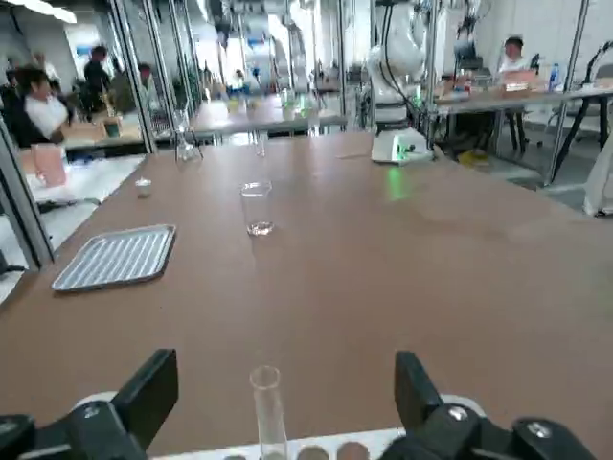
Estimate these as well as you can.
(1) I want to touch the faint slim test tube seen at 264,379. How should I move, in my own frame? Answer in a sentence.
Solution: Relative to the jaws and in their own frame, the faint slim test tube seen at 264,379 is 0.02 m left, 0.05 m down and 0.08 m forward.
